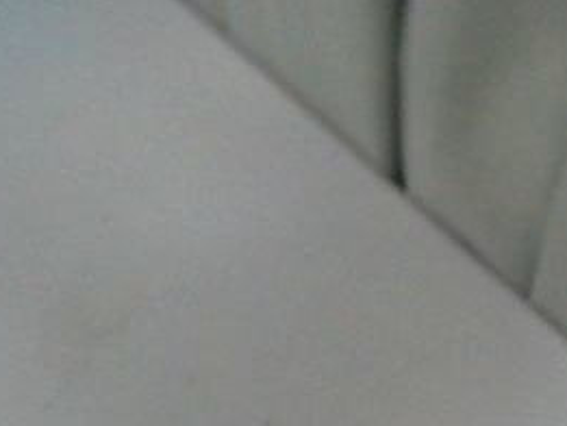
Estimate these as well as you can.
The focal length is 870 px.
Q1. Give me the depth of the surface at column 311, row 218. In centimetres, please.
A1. 42.5 centimetres

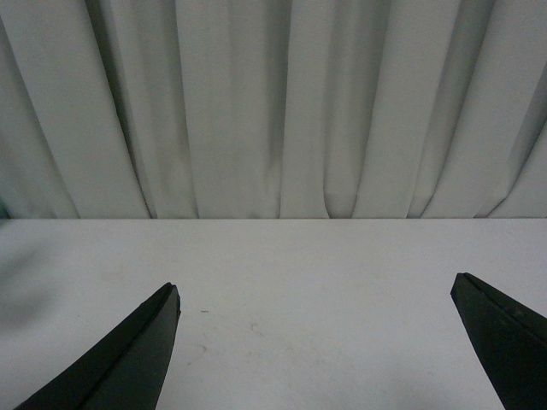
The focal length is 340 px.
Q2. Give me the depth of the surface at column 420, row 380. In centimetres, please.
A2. 35.5 centimetres

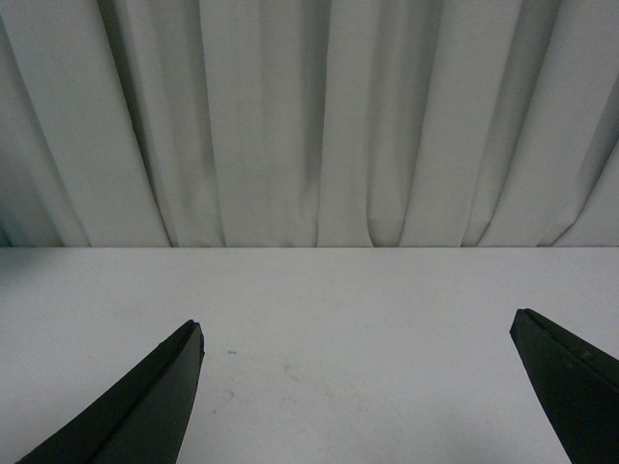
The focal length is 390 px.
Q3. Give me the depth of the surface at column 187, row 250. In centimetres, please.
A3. 63.1 centimetres

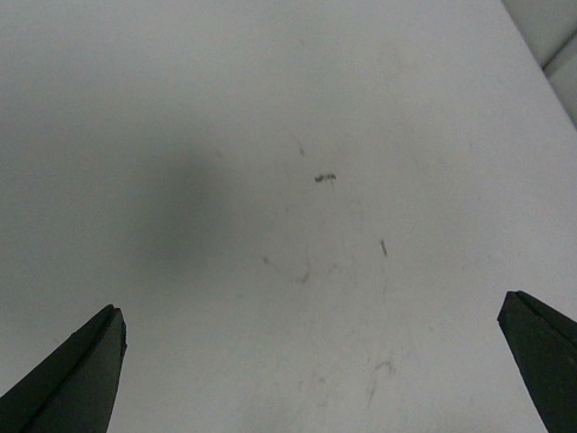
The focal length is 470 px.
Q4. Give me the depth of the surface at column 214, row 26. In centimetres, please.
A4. 33.4 centimetres

